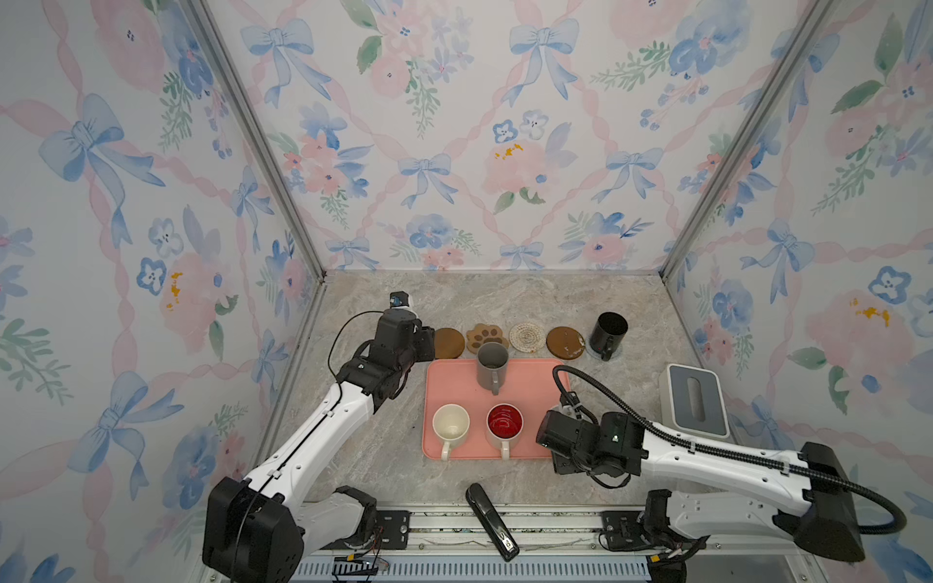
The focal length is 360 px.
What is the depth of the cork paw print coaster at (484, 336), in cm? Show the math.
Real size ≈ 10.8 cm
Edges: (466, 341), (502, 332)
Apparent size = sqrt((502 - 466)^2 + (341 - 332)^2) = 37 px
Depth = focal length * real size / apparent size = 360 * 10.8 / 37 = 105.1 cm
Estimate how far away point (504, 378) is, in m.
0.974
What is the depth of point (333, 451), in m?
0.491
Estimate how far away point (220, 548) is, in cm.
40.6
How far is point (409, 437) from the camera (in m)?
0.882
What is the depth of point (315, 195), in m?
1.033
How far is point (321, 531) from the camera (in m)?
0.537
